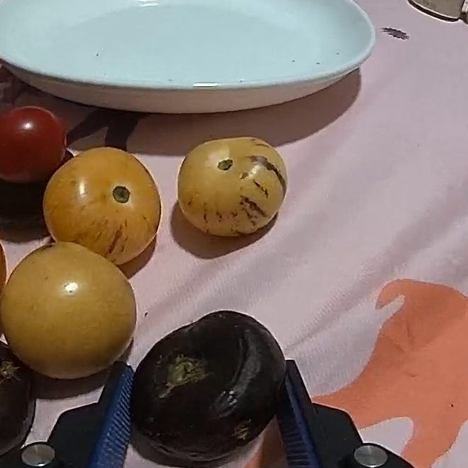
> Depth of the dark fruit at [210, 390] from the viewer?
I'd estimate 0.105 m.
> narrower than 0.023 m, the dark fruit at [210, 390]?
No.
